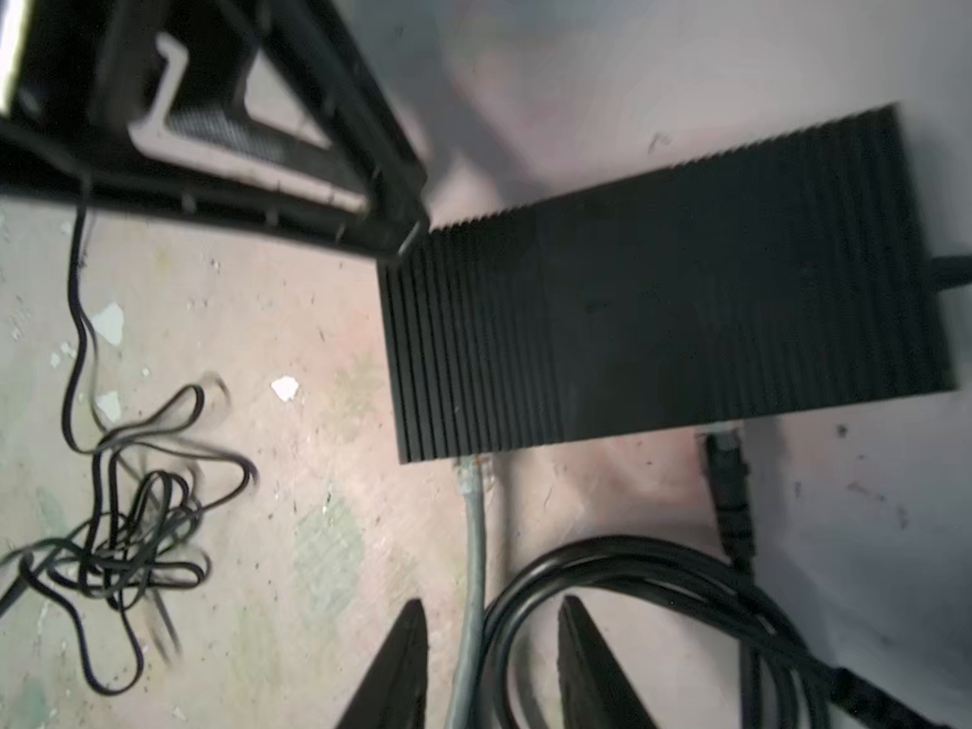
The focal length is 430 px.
Say the black plug at <722, 457> is blown leftward. Does it drift toward the middle or the edge of the image?
the middle
If this photo were flipped horizontally, left to right, would the grey plug at <471, 470> be on the right or left side of the black plug at <722, 457>?
right
